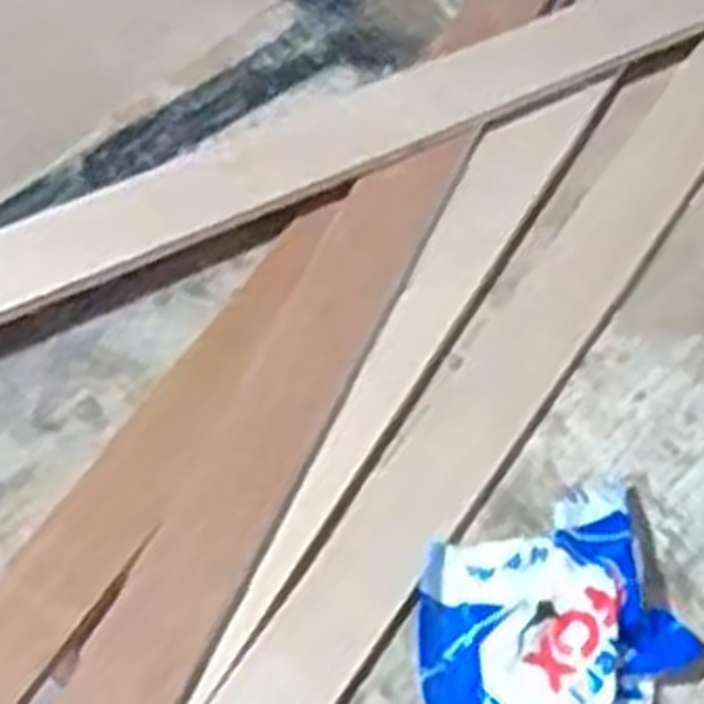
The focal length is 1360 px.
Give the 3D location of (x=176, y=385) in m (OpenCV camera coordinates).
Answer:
(-0.096, 0.018, 0.770)

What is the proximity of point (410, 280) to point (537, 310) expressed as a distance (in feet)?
0.253

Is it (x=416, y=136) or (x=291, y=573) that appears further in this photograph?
(x=416, y=136)

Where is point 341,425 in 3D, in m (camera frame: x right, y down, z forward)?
(-0.005, 0.039, 0.753)

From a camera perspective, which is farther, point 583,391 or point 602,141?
point 602,141

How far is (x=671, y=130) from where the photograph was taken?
2.848 feet

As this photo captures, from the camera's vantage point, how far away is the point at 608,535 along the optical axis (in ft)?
2.245

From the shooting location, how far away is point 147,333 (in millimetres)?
807

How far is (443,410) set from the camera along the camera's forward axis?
0.763m

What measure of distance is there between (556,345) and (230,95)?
0.919ft

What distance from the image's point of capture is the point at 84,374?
0.795 m

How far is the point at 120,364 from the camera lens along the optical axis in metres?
0.796

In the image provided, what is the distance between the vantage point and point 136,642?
2.279 ft

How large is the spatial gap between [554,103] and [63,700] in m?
0.463

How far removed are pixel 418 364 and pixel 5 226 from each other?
24.5 cm

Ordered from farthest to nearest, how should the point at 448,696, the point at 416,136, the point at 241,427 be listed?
the point at 416,136
the point at 241,427
the point at 448,696

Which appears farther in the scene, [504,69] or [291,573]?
[504,69]

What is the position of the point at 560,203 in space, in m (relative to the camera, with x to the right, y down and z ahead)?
(0.130, -0.092, 0.836)

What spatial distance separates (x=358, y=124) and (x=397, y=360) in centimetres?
16.4

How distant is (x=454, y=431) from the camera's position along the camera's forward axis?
2.484ft

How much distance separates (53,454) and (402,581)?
0.205 meters

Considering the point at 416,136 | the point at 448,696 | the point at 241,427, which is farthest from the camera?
the point at 416,136

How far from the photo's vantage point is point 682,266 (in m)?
0.818
